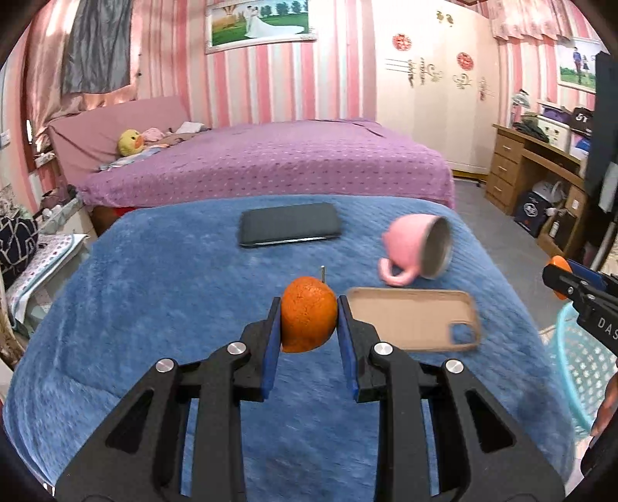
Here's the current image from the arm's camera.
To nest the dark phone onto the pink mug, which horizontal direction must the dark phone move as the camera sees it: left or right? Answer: right
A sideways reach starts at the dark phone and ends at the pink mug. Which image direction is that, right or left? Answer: right
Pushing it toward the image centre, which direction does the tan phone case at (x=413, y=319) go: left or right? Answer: left
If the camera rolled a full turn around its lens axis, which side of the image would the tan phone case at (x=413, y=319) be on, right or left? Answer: right
